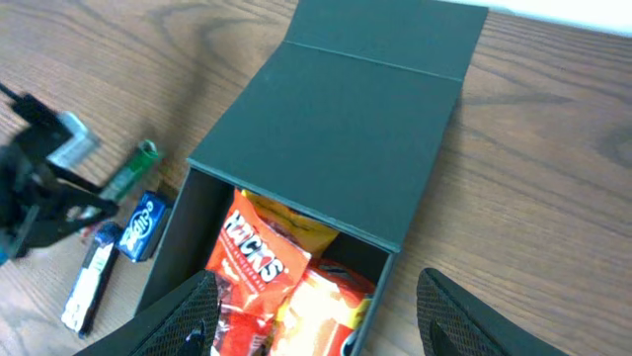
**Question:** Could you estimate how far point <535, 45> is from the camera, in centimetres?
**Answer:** 29 centimetres

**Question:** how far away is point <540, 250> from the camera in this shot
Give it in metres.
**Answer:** 0.27 metres

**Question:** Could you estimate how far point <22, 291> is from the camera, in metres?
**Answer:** 0.45 metres

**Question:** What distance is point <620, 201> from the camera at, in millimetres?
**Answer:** 257 millimetres

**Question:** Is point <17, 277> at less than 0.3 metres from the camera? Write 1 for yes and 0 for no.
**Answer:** 0

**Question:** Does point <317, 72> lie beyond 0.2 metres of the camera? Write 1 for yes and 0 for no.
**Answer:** 1

